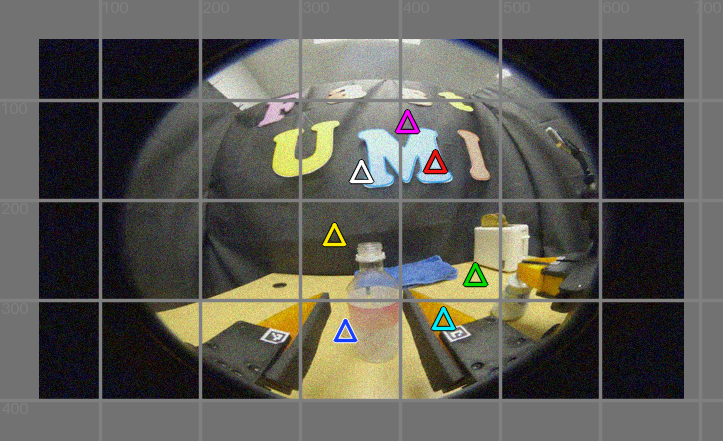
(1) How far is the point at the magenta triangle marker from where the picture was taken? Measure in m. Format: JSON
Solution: {"value_m": 0.599}
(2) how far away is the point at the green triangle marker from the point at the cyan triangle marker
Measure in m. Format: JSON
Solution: {"value_m": 0.498}
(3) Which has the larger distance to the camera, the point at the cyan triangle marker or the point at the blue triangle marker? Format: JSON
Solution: {"value": "point at the blue triangle marker"}
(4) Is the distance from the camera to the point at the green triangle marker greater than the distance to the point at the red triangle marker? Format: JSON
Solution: {"value": false}
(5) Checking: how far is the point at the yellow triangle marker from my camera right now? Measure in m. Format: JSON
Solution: {"value_m": 0.614}
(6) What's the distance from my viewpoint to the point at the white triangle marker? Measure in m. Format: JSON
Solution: {"value_m": 0.607}
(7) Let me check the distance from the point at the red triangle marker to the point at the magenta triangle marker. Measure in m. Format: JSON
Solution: {"value_m": 0.270}
